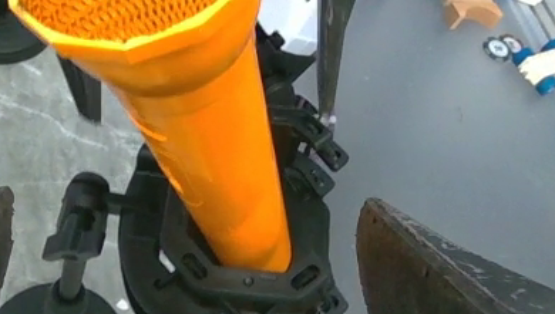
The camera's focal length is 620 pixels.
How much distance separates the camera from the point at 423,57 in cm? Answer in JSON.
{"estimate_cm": 78.6}

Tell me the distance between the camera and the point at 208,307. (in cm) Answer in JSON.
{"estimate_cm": 21.3}

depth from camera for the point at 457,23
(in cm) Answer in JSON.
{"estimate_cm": 83.5}

